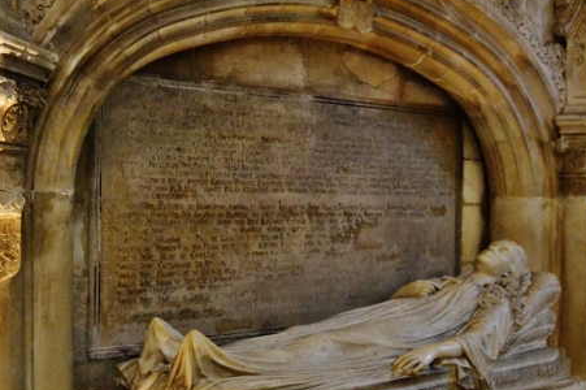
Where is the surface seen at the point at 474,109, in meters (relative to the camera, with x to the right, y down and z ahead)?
(1.22, -0.58, 4.37)

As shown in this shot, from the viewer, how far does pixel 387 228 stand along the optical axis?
165 inches

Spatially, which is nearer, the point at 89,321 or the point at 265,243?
the point at 89,321

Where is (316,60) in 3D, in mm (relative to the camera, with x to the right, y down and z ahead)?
(140, -830, 3909)

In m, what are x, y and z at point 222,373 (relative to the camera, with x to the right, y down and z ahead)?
(-0.29, 0.75, 2.60)

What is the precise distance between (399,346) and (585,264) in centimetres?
187

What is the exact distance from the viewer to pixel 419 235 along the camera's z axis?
14.3ft

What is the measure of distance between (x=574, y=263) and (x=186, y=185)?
2.71 meters

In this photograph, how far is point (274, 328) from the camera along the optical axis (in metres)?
3.67

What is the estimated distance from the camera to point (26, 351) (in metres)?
2.56

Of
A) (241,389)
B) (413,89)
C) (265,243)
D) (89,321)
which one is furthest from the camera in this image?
(413,89)

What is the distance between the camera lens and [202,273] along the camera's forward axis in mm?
3400

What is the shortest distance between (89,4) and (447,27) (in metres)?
2.23

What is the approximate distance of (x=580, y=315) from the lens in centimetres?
437

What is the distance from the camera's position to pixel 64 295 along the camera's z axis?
2690 millimetres

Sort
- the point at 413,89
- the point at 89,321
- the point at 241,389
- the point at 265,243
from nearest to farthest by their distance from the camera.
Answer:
the point at 241,389, the point at 89,321, the point at 265,243, the point at 413,89

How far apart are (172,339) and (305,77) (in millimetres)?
1855

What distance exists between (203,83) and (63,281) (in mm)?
1359

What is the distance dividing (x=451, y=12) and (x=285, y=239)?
1.73 m

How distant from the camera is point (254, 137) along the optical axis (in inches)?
143

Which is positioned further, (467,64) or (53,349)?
(467,64)

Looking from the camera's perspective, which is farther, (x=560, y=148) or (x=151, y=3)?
(x=560, y=148)

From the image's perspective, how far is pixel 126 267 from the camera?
3.14m
